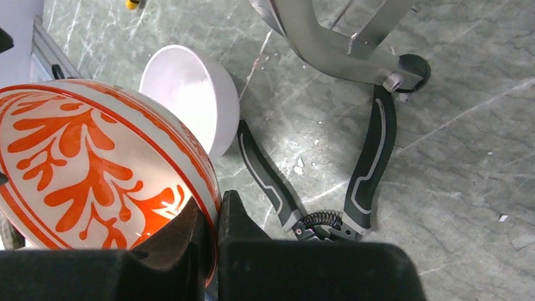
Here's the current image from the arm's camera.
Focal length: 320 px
Query: Relative to the TCP, is the bowl at (x=187, y=83) off to the right?
Result: no
Query: What forward advance puts the fingertips level with the bowl at (x=187, y=83)?
Result: about 168 millimeters
